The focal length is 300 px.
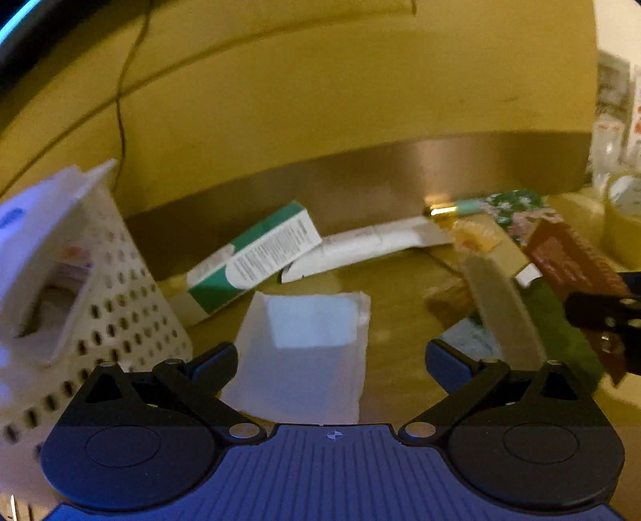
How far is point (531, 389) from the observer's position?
6.5 centimetres

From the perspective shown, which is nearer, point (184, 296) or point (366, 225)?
point (184, 296)

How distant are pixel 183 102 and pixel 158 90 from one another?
0.090 ft

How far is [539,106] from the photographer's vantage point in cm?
21.5

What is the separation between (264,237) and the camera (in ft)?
0.796

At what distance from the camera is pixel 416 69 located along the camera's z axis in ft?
0.659

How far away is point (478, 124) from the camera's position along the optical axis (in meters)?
0.234

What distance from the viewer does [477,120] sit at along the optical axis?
0.231 metres

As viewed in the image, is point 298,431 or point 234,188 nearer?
point 298,431

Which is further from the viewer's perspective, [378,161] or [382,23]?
[378,161]

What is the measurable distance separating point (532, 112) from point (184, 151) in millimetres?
341

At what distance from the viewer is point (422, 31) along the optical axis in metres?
0.177

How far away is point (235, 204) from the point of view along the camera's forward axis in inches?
10.69

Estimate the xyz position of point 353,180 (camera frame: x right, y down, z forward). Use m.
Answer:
(0.025, -0.084, 0.268)

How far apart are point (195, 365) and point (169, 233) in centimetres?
22.7

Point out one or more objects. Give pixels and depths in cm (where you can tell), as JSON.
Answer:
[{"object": "long white tube", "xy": [369, 245], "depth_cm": 26.0}, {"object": "white perforated basket", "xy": [112, 321]}, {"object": "white flat packet", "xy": [309, 341]}]

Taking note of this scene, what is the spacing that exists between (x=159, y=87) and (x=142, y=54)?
38 millimetres

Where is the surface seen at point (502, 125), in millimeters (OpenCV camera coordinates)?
(174, -143, 233)
